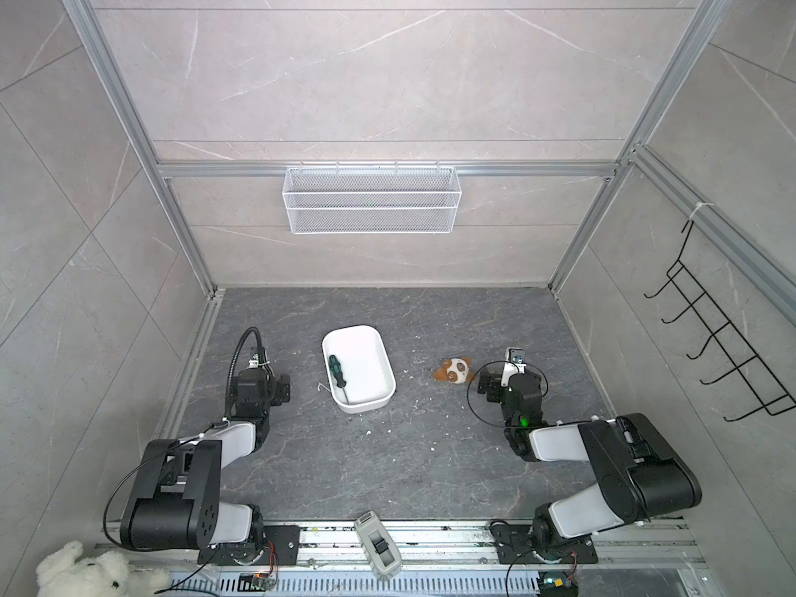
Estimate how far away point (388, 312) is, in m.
1.156
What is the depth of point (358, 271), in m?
1.223
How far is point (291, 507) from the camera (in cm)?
80.1
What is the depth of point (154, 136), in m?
0.881
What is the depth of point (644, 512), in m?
0.438
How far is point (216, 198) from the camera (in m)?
1.009
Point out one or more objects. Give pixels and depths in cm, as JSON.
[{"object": "white wire mesh basket", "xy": [314, 203], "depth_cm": 90.0}, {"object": "grey handheld controller", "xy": [377, 541], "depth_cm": 72.0}, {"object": "black wire hook rack", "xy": [681, 274], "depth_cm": 77.8}]
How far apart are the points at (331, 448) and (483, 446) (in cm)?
37.2
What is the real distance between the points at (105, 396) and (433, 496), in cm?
75.1
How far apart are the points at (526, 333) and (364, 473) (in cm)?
64.2
